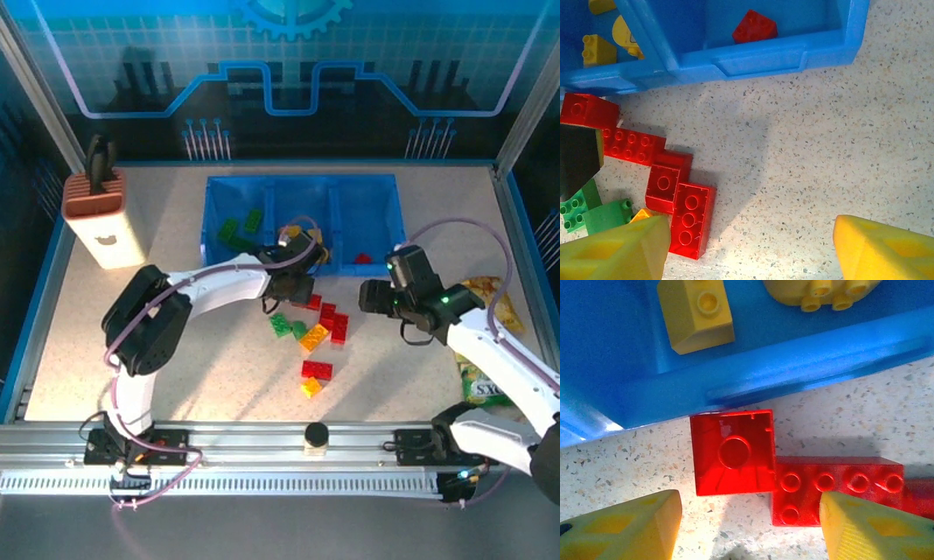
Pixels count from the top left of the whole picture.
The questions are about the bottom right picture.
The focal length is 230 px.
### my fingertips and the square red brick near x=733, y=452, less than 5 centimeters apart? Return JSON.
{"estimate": true}

